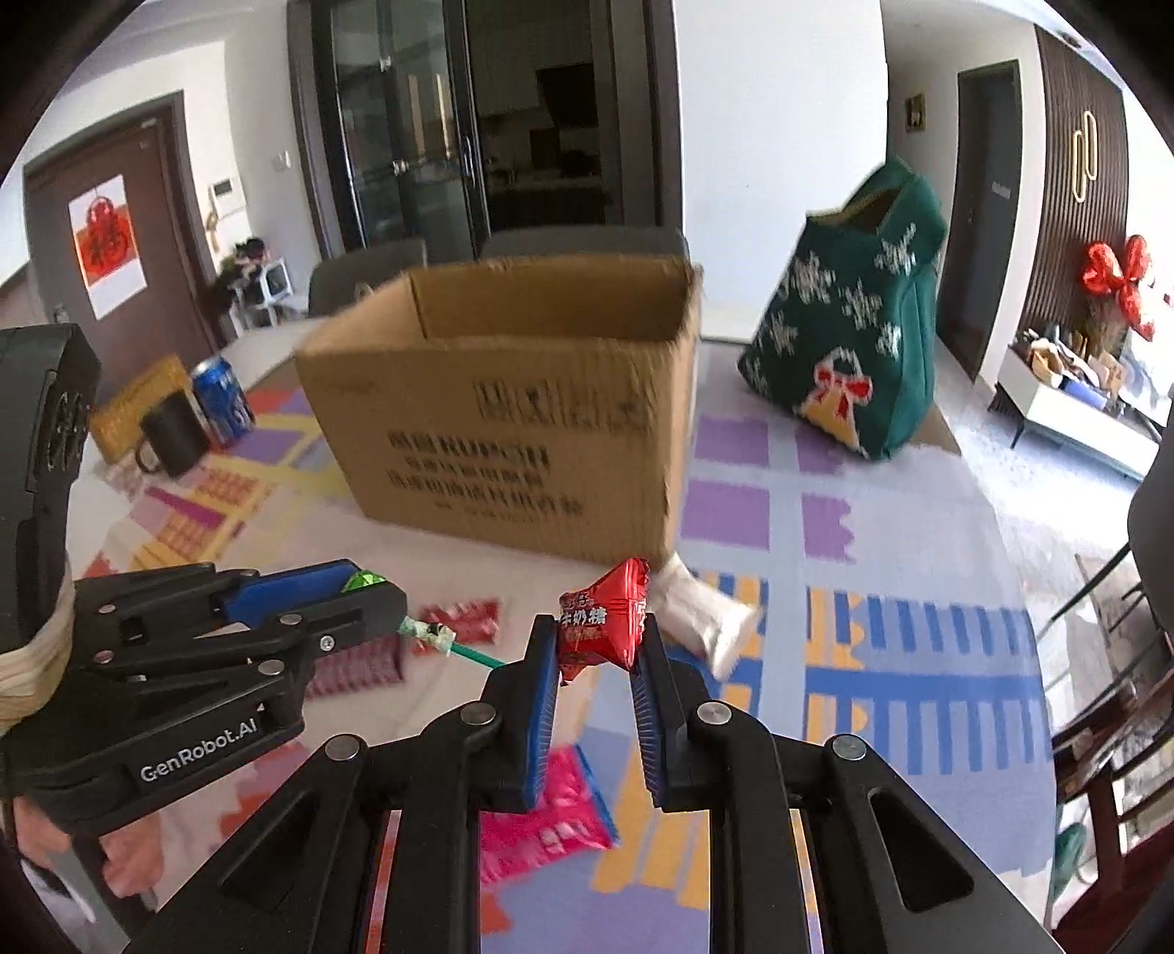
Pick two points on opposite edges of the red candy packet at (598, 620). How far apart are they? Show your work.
Physical span ≈ 2.1 cm
Endpoints: (559, 620), (643, 621)
Apparent span = sqrt((643 - 559)^2 + (621 - 620)^2) = 84 px
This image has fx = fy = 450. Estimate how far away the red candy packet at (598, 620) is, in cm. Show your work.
Distance from the camera = focal length * physical span / apparent span = 450 * 2.1 / 84 = 11.2 cm
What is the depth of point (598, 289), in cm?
29.6
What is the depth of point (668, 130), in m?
0.948
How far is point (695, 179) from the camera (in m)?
1.041
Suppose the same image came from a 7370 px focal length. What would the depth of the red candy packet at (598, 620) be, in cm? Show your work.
Distance from the camera = focal length * physical span / apparent span = 7370 * 2.1 / 84 = 184.2 cm
